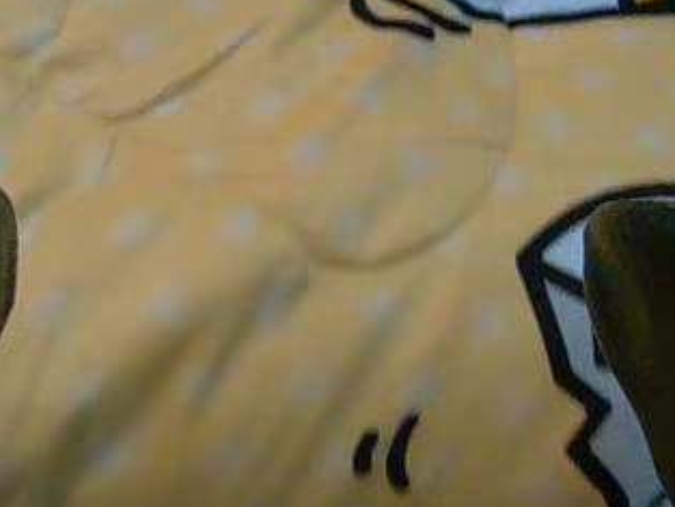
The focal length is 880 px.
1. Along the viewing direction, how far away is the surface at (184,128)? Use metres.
Roughly 0.249 m from the viewpoint.
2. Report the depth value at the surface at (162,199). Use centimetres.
It's 23.9 cm away.
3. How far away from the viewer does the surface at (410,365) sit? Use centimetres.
It's 24.5 cm away.
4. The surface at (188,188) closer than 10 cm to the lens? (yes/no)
No.
